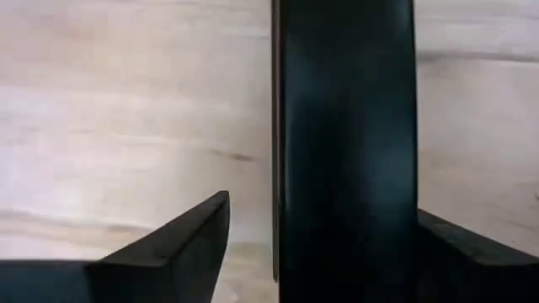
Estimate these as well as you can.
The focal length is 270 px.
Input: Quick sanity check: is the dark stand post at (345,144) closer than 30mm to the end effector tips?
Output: no
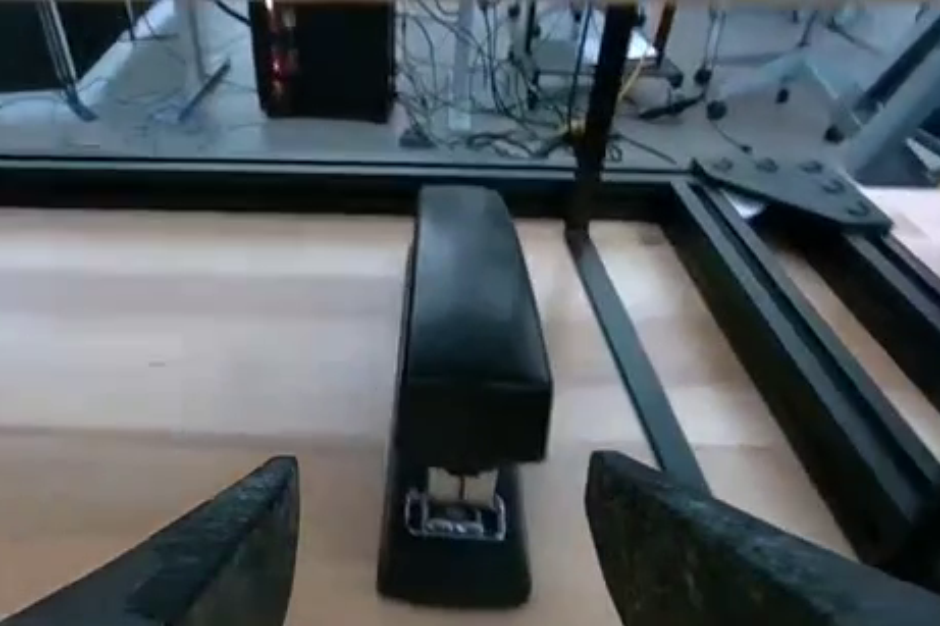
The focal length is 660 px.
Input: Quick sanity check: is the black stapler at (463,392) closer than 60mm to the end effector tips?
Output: yes
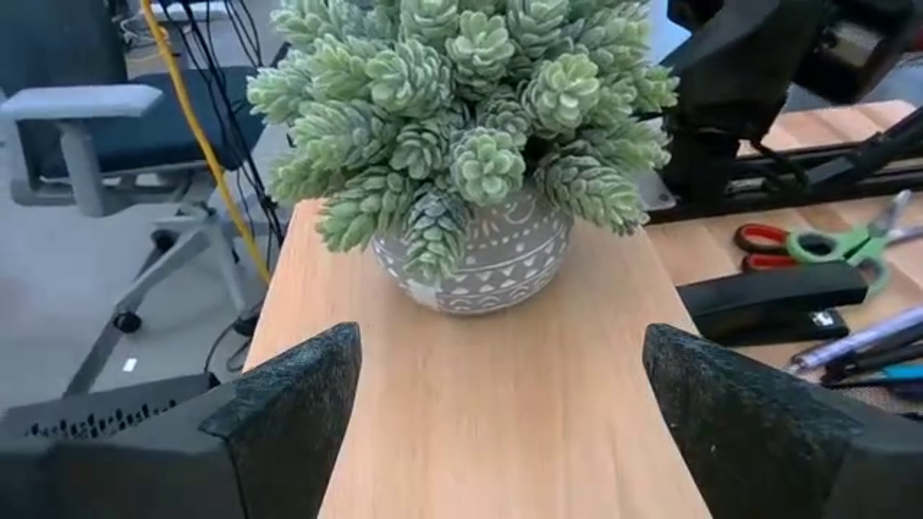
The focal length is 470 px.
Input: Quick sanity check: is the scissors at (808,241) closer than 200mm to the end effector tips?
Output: no
